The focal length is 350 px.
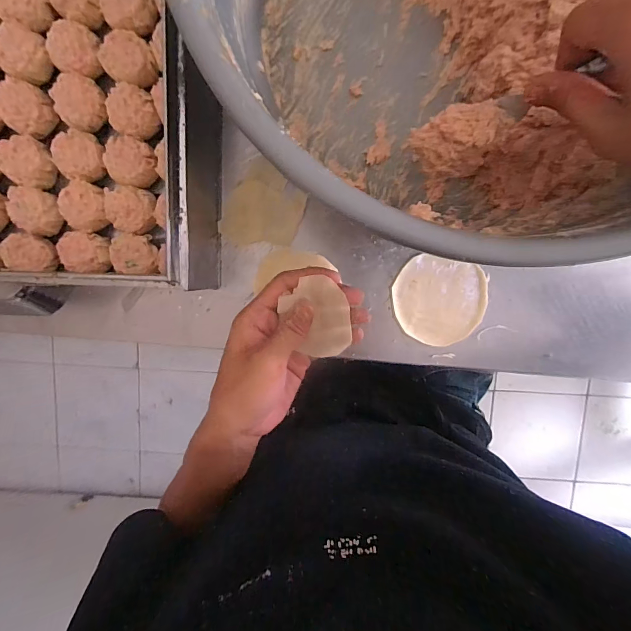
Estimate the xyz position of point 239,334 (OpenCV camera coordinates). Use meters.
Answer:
(-0.059, 0.015, 0.271)

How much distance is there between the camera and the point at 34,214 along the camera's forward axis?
301 mm

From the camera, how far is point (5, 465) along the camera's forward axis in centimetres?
128.5

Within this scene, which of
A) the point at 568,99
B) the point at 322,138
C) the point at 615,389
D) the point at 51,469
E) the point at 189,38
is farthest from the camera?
the point at 51,469

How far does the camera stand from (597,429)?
1.182 meters

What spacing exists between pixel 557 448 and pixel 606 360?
3.690 ft

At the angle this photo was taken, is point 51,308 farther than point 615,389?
No

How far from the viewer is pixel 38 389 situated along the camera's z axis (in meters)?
1.289

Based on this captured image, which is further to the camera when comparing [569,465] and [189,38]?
[569,465]

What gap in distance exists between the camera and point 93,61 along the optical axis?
0.292 m

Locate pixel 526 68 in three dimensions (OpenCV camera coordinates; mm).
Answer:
(157, -184, 260)

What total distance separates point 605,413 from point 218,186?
1.428 metres

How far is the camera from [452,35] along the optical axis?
0.986 ft

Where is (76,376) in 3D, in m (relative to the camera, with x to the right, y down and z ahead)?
(-0.845, 0.214, 1.234)

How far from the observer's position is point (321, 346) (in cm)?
29.4

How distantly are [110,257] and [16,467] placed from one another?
4.819 feet

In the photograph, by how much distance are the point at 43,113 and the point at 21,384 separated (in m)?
1.399

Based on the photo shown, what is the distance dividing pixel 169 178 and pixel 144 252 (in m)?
0.087

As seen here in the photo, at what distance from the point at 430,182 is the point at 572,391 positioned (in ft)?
3.903

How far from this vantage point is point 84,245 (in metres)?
0.302

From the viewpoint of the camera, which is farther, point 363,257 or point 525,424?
point 525,424

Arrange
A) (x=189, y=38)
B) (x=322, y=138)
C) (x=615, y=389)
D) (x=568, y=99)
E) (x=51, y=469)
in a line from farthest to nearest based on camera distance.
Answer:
(x=51, y=469), (x=615, y=389), (x=322, y=138), (x=568, y=99), (x=189, y=38)

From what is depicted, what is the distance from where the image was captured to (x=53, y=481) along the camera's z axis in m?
1.254
